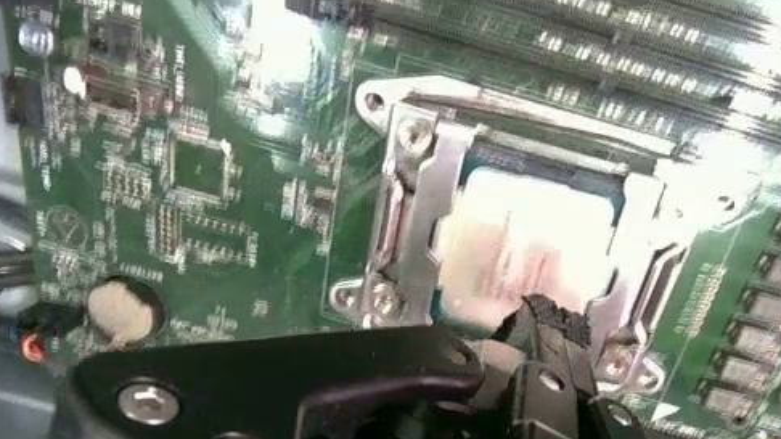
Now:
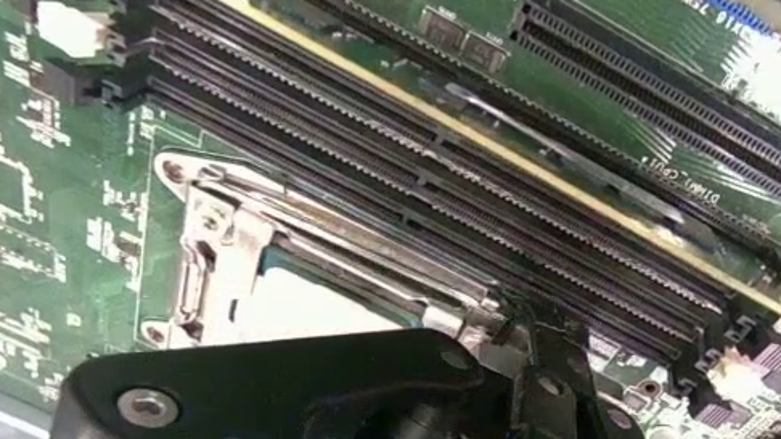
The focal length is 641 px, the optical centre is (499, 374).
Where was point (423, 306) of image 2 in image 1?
[623, 178]
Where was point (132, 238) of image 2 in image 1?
[326, 194]
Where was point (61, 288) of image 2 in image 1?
[251, 274]
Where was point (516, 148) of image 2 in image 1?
out of view
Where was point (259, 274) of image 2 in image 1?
[460, 185]
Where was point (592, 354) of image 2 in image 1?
out of view
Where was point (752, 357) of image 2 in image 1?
out of view
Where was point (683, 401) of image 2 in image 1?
out of view
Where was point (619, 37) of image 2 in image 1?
out of view
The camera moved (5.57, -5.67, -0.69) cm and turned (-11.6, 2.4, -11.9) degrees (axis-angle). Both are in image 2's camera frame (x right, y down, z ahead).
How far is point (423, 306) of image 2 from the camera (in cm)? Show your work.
Match in image 1: (623, 178)
Lens distortion: small
Corrected for the turn = (623, 178) rotated by (11.6, -2.4, 11.9) degrees = (659, 59)
Disparity in y = 59 - 306 = -247 px
Pixels from centre = 59 - 374 = -315 px
Depth = (focal length * move down - pixels from centre * move ahead) / disparity = (641 * (-5.67) - (-315) * (-0.69)) / (-247) = (-3634.47 - 217.35) / (-247) = -3851.82 / (-247) = 15.6 cm
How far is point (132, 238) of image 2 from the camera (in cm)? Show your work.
Match in image 1: (326, 194)
Lens distortion: small
Corrected for the turn = (326, 194) rotated by (11.6, -2.4, 11.9) degrees = (340, 2)
Disparity in y = 2 - 238 = -236 px
Pixels from centre = 2 - 374 = -372 px
Depth = (focal length * move down - pixels from centre * move ahead) / disparity = (641 * (-5.67) - (-372) * (-0.69)) / (-236) = (-3634.47 - 256.68) / (-236) = -3891.15 / (-236) = 16.5 cm
